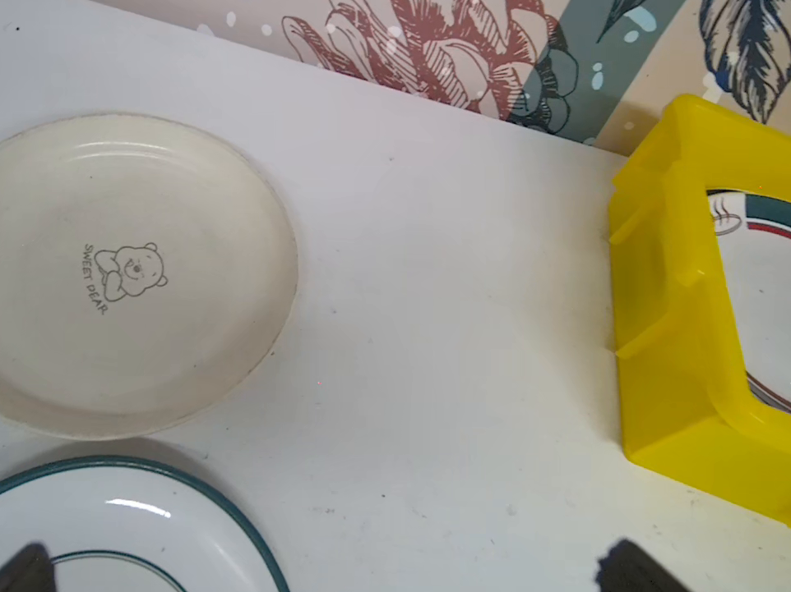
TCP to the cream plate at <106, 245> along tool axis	0.242 m
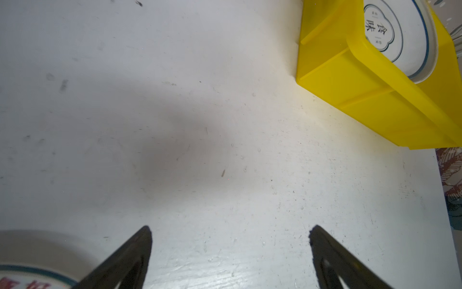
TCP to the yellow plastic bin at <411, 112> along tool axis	0.180 m
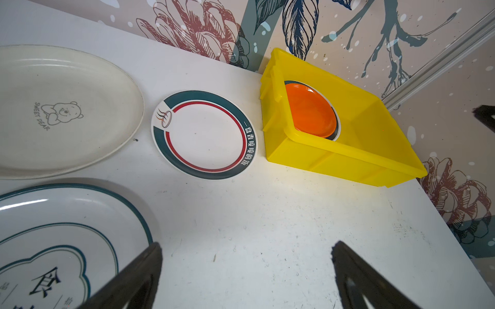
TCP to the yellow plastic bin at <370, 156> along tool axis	0.211 m
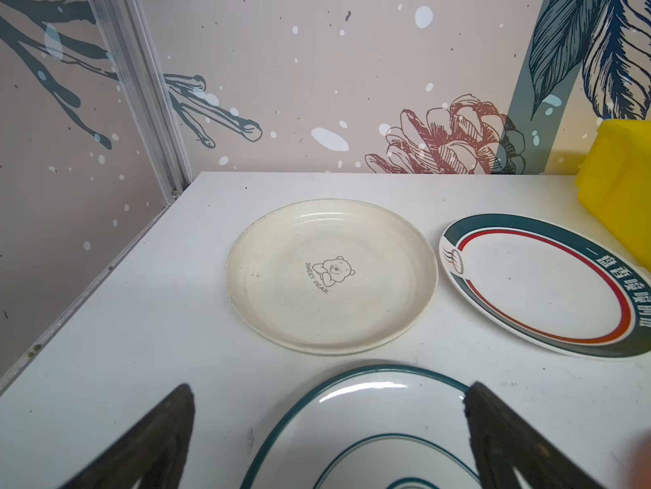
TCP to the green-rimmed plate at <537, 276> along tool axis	0.167 m
